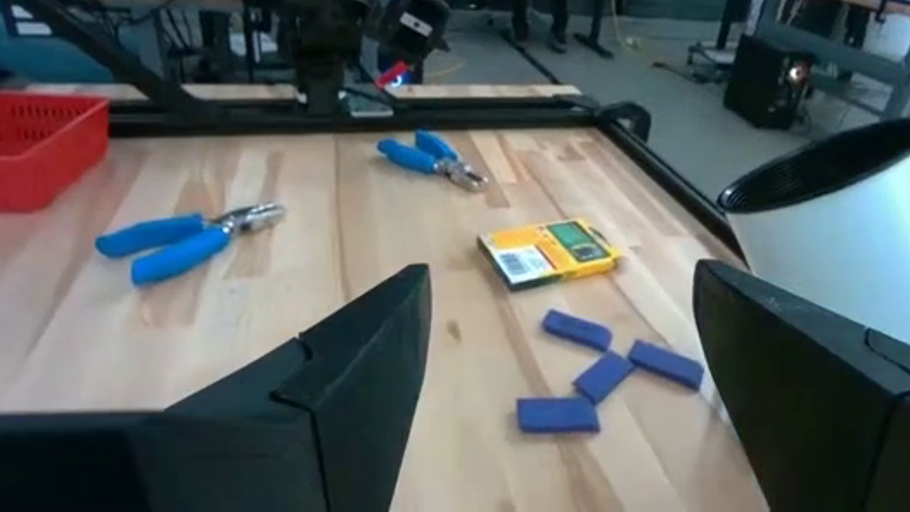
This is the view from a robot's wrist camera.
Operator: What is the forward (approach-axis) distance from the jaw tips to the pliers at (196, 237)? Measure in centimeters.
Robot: 30.7 cm.
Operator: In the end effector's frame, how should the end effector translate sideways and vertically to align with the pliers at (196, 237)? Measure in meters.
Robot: Left by 0.268 m, then down by 0.131 m.
